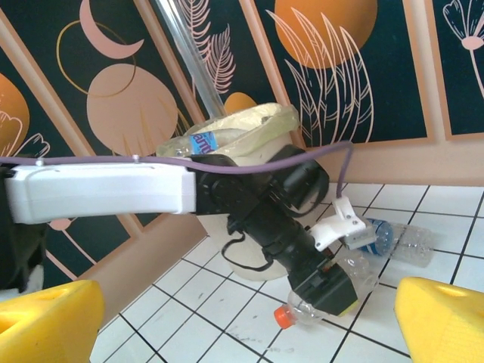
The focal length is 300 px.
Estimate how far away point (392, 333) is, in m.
0.414
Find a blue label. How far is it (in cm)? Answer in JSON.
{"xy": [386, 238], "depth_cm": 51.8}
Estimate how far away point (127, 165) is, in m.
0.319
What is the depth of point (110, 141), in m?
0.777
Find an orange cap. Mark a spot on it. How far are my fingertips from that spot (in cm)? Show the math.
Where the fingertips would meet: at (248, 294), depth ≈ 9.3 cm
Orange cap: at (282, 316), depth ≈ 43.2 cm
Ahead = object depth - fingertip depth = 43.2 - 9.3 = 33.9 cm
Right of the fingertips ≈ 5.7 cm
Down from the fingertips ≈ 15.7 cm
Straight-line distance = √(ahead² + right² + down²) = √(33.9² + 5.7² + 15.7²) = 37.8 cm
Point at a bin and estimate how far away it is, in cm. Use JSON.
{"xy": [249, 132], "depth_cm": 47.8}
